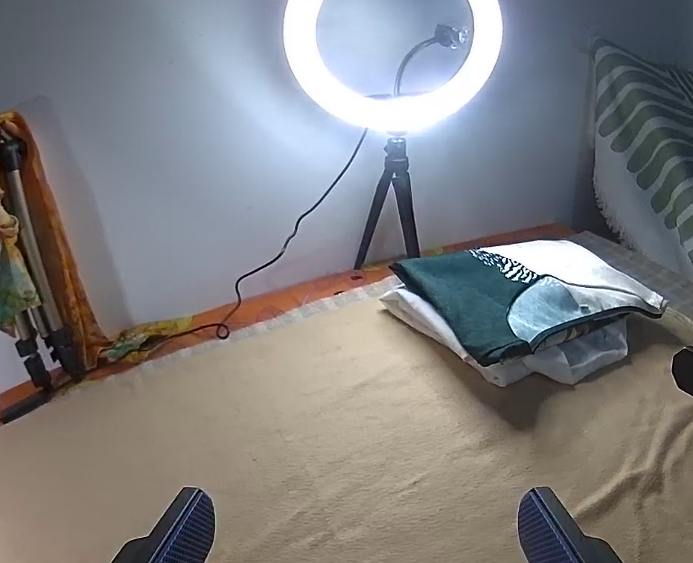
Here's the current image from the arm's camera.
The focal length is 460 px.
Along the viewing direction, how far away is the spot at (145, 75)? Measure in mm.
456 mm.

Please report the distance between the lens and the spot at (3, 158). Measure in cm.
37.0 cm.

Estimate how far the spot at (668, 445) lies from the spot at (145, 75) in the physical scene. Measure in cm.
64.1 cm.

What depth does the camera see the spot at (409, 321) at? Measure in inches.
19.4 in.

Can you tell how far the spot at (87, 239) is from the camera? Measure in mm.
489 mm.

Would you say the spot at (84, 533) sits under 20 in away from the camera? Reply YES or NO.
YES.

